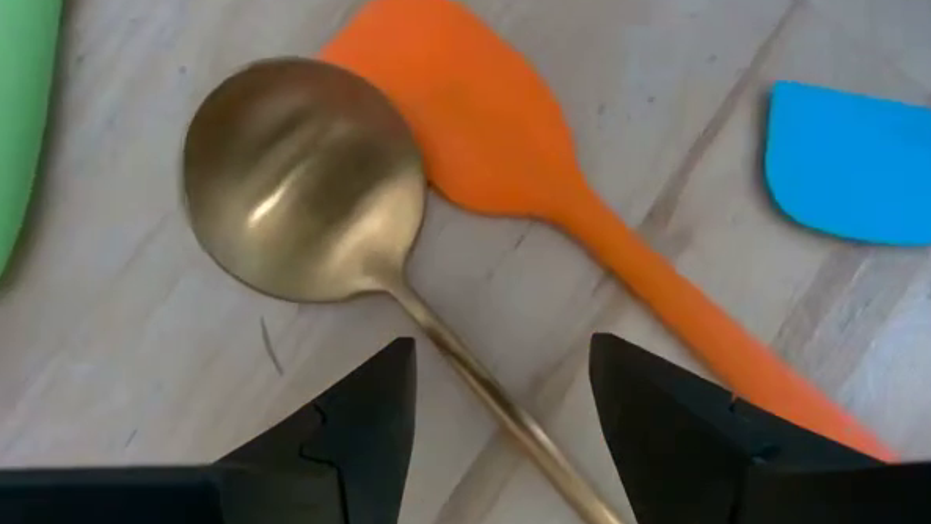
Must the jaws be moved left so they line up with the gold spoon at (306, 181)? yep
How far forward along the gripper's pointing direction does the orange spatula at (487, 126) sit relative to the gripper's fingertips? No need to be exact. It's 3cm.
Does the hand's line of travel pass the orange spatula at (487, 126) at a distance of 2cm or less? nope
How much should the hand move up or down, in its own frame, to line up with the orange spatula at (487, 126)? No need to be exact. The gripper should go 4cm up.
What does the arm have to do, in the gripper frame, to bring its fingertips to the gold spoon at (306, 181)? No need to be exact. It's 4cm left, 4cm up and 1cm forward in the gripper's frame.
